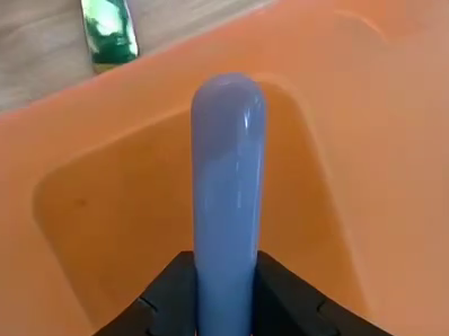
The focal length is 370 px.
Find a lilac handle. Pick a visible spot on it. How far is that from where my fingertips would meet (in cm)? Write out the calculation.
Where the fingertips would meet: pixel (225, 270), depth ≈ 11.0 cm
Lilac handle: pixel (228, 103), depth ≈ 7.2 cm
Forward = object depth - fingertip depth = 7.2 - 11.0 = -3.8 cm
Right of the fingertips ≈ -0.3 cm
Down from the fingertips ≈ -3.9 cm
Straight-line distance = √(forward² + right² + down²) = √((-3.8)² + (-0.3)² + (-3.9)²) = 5.5 cm
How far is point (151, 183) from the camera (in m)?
0.137
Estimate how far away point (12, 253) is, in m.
0.134
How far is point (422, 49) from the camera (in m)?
0.144
